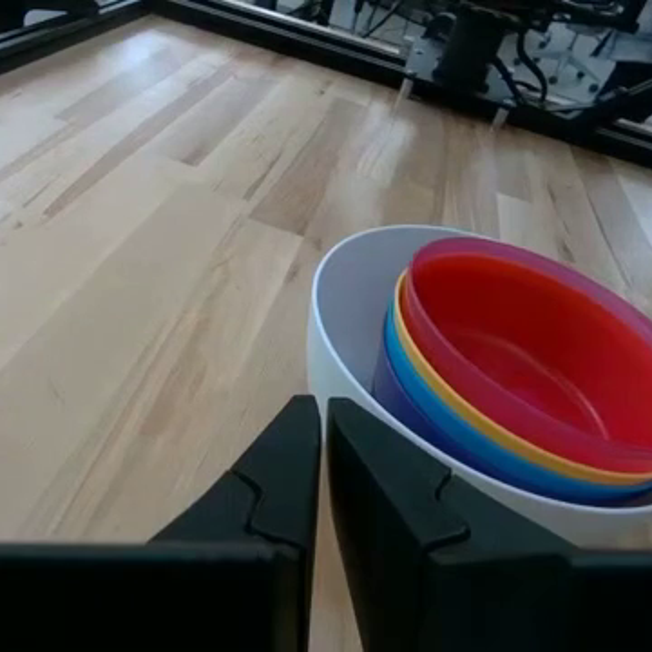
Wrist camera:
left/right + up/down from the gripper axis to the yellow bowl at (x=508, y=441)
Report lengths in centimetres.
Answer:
Right 6.3 cm, down 3.9 cm.
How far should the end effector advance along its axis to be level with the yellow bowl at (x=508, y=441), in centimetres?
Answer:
Approx. 6.4 cm.
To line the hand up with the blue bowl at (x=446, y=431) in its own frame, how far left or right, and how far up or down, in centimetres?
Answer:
Right 4.6 cm, down 4.0 cm.
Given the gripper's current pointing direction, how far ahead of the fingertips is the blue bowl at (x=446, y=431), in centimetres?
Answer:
Approx. 7.3 cm.
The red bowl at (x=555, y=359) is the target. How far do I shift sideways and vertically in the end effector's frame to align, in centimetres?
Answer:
Right 11.9 cm, down 4.7 cm.
